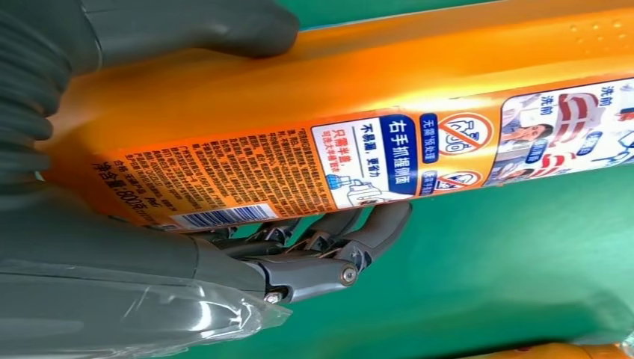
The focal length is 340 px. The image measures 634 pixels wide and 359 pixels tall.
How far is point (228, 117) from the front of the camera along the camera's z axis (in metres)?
0.11

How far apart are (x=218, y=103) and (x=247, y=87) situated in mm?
11

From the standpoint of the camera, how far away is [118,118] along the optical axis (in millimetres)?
108

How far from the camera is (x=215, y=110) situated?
10.8 centimetres

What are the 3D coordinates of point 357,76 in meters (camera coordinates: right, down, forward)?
(0.013, -0.032, 0.104)

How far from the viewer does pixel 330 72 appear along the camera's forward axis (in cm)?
10.5

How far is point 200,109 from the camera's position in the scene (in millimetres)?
108

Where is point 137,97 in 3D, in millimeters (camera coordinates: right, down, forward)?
(-59, -27, 109)

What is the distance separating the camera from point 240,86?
107 mm

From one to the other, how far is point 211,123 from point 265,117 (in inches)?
0.71

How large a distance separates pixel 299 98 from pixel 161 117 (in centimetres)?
4.6

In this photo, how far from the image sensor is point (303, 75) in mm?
106

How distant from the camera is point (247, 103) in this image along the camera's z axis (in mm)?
107

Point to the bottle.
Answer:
(359, 112)
